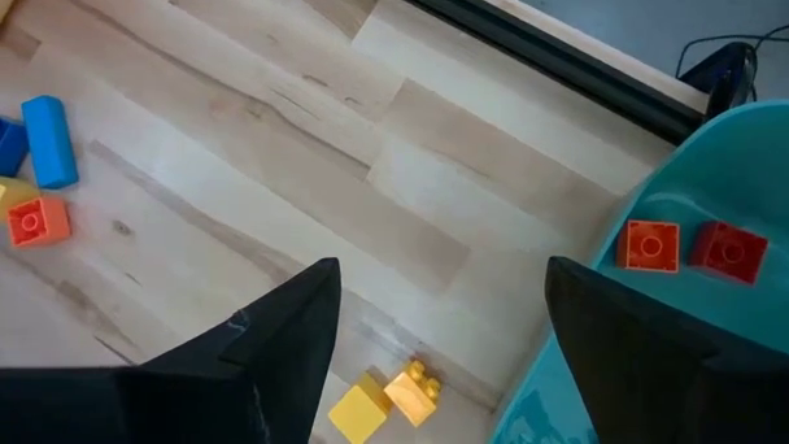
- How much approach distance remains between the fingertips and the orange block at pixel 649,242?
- 15.6 centimetres or so.
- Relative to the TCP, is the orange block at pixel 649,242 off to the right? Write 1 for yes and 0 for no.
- 1
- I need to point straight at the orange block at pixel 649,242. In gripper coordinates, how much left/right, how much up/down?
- Move 14.5 centimetres right and 6.3 centimetres down.
